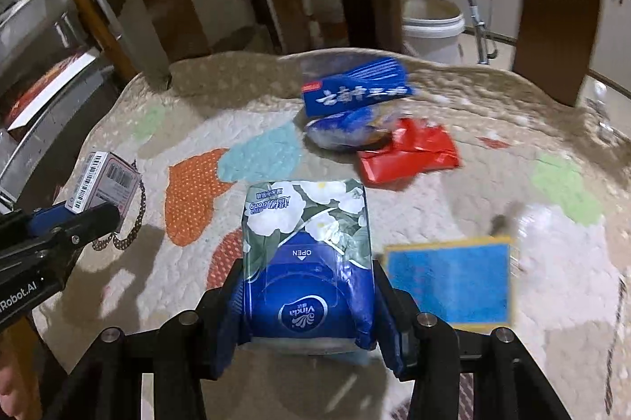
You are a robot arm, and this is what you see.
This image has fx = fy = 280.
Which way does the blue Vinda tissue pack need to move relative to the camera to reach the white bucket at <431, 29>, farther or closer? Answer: farther
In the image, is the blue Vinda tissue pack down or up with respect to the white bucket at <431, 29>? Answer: down
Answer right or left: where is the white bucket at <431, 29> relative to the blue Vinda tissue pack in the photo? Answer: right
